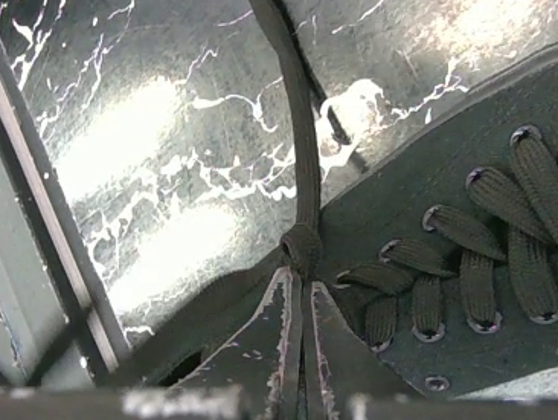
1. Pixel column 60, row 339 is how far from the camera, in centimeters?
37 centimeters
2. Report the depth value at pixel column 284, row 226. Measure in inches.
10 inches
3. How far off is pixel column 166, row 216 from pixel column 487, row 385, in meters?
0.18 meters
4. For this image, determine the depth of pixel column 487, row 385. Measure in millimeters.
178 millimeters
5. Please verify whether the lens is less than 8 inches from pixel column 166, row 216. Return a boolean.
false
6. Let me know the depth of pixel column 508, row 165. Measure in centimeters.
16 centimeters
